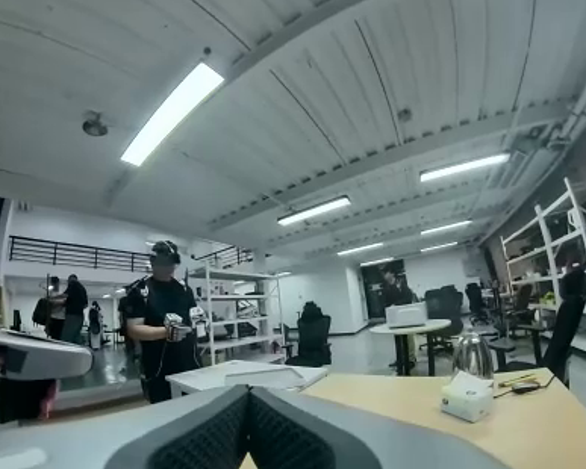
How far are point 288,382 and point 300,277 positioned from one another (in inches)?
229.81

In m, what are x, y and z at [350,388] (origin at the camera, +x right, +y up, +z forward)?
(0.271, -0.645, 0.852)

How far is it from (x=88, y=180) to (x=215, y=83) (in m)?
2.256

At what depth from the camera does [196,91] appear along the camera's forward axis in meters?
1.293

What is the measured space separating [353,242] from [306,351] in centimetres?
364.2

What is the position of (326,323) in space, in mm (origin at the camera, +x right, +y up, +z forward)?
(485, -1202, 3020)

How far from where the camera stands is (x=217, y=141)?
2.287 m

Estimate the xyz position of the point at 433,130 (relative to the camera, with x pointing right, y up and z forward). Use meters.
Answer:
(1.665, 1.245, 2.520)

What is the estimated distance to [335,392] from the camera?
819 mm

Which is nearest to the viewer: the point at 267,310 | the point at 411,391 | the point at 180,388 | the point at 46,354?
the point at 46,354

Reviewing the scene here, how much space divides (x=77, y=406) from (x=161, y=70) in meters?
3.337

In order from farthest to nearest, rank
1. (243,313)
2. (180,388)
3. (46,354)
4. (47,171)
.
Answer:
(243,313) > (47,171) > (180,388) > (46,354)

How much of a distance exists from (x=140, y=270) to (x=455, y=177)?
9.321 meters

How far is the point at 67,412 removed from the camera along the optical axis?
1199 mm

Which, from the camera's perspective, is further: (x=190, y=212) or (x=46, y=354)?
(x=190, y=212)

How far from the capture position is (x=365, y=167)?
2.926m

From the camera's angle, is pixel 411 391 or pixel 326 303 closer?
pixel 411 391

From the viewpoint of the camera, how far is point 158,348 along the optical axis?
1.213 metres

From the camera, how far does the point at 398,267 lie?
235.11 inches

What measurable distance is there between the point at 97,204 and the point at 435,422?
13.196 ft

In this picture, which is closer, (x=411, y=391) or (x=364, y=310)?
(x=411, y=391)

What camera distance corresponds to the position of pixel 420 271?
5.695 meters

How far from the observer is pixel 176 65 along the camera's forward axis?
4.592 feet
